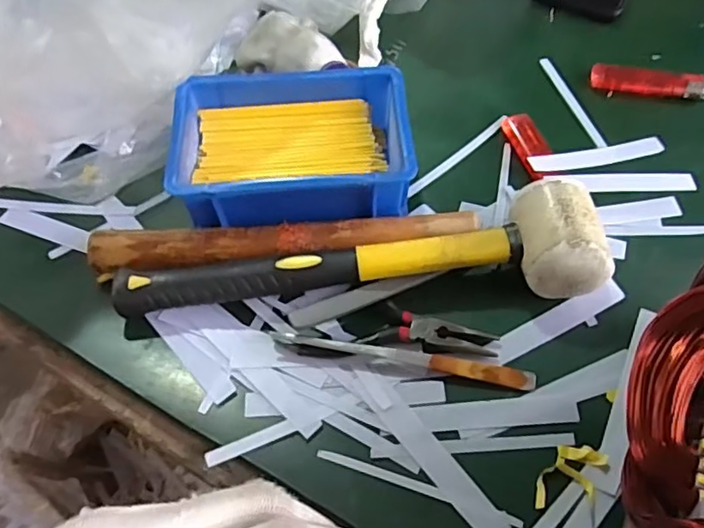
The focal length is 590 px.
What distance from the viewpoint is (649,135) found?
418 mm

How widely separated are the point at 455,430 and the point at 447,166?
18.6cm

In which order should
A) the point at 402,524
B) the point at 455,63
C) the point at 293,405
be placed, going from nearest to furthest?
the point at 402,524 < the point at 293,405 < the point at 455,63

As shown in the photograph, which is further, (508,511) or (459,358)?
(459,358)

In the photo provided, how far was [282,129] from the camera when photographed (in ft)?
1.296

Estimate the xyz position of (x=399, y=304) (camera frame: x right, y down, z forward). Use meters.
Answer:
(0.028, 0.024, 0.349)

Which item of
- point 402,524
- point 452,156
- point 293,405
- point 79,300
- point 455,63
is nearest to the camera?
point 402,524

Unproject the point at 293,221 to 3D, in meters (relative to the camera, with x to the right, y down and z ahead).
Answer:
(-0.036, -0.027, 0.368)

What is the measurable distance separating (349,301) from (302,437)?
0.080 meters

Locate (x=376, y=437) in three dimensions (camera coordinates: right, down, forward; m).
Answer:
(0.013, 0.093, 0.315)

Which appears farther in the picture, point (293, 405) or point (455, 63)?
point (455, 63)

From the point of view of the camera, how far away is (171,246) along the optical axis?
360mm

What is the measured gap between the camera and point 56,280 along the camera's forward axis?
381mm

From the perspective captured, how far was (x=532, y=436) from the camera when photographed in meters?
0.315

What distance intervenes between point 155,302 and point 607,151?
0.317 meters

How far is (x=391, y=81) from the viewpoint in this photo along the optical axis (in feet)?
1.260

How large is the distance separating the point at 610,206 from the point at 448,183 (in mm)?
109

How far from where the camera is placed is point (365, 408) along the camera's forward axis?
1.059 feet

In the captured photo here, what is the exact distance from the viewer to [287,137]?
392 millimetres

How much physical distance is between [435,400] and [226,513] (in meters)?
0.190

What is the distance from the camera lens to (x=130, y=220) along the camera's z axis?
1.308 feet

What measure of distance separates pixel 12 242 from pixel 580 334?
36.2 centimetres

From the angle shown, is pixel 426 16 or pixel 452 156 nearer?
pixel 452 156
